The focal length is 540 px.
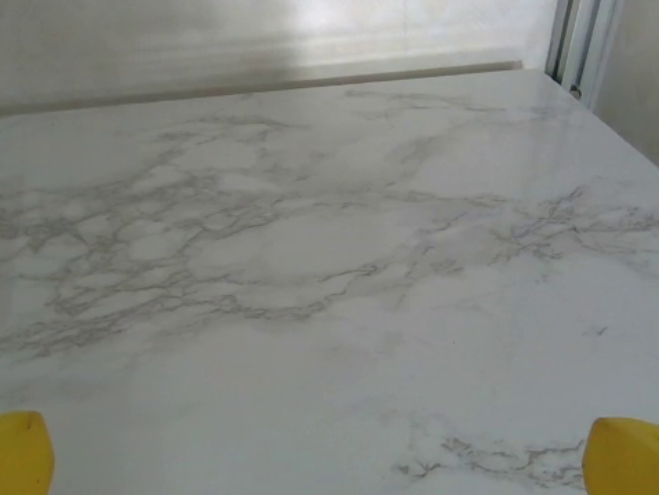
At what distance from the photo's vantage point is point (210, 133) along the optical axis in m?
0.395

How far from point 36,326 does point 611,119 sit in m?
0.465

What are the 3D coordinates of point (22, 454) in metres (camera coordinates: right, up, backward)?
(-0.049, -0.033, -0.086)

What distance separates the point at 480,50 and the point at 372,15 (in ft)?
0.353

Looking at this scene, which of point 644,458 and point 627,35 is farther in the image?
point 627,35

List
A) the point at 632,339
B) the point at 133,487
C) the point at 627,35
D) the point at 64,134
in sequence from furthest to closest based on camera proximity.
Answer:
the point at 627,35 → the point at 64,134 → the point at 632,339 → the point at 133,487

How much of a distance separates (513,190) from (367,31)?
0.726 feet

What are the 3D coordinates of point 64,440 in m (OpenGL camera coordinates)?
(-0.100, -0.073, -0.203)

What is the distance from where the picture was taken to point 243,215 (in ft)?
1.026

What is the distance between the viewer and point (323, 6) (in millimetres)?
446

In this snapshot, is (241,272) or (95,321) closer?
(95,321)

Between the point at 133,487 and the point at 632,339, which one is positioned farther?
the point at 632,339

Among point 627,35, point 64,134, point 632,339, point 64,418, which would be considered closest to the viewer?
point 64,418

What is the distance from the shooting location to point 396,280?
10.51 inches

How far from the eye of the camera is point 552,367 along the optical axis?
0.224m

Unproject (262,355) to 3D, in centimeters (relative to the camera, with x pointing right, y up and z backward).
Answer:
(-2.9, -4.6, -23.3)

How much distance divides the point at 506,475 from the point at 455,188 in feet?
0.597

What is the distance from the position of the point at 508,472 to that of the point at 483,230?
13.9 cm

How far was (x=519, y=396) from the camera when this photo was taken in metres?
0.213

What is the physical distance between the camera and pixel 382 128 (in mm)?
393

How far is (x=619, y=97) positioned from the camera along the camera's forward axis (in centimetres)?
45.7

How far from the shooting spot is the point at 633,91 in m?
0.440

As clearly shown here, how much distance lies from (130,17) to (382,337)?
346 mm
